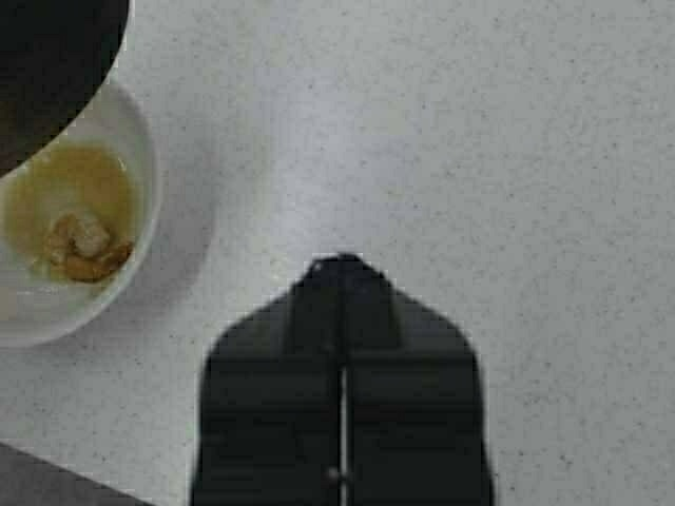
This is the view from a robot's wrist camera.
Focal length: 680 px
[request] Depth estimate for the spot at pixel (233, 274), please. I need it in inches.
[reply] Its depth is about 14.3 inches.
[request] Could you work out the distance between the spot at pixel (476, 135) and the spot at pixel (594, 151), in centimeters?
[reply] 6.0 centimeters
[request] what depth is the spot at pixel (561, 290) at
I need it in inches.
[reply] Looks like 13.2 inches.
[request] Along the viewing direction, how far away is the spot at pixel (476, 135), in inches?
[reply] About 14.0 inches.
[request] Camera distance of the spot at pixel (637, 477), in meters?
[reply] Somewhere near 0.317 meters.
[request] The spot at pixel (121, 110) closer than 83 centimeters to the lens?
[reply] Yes
